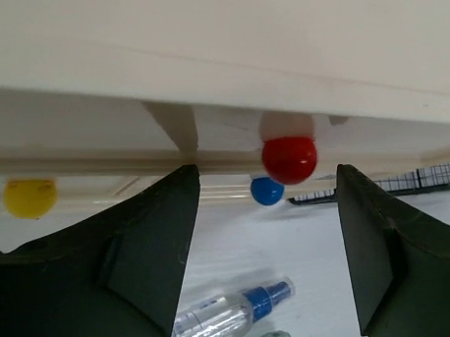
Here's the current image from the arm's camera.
- Scanning the picture right to left like Arabic text, which would you reach first, the yellow knob at <31, 197> or the red knob at <289, 158>?
- the red knob
- Suppose the yellow knob at <31, 197> gets carried past the red knob at <289, 158> to its far side. Would it go right or left across the image?
- right
